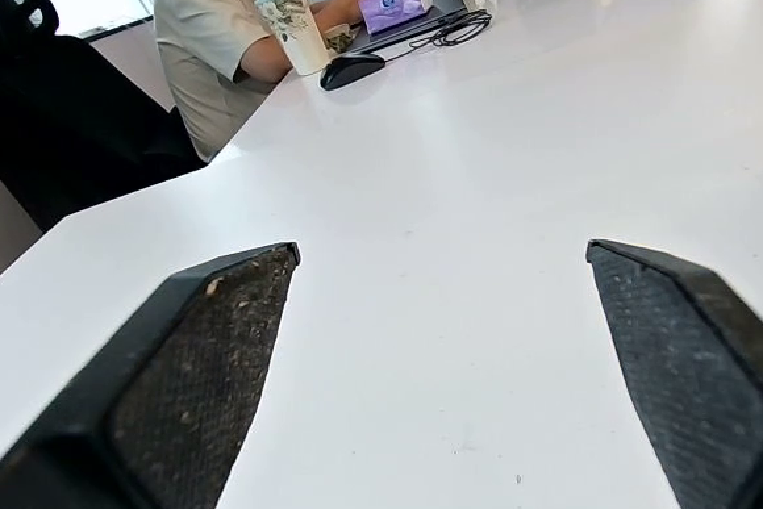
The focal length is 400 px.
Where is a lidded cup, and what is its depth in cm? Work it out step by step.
Position in the image: (290, 24)
Opposite edges: (275, 35), (312, 16)
Size in the image = sqrt((312 - 275)^2 + (35 - 16)^2) = 42 px
Real size: about 7.4 cm
Depth = focal length * real size / size in the image = 400 * 7.4 / 42 = 70.5 cm
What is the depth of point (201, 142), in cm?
95.1
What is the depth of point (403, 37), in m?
0.702
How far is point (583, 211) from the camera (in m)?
0.224
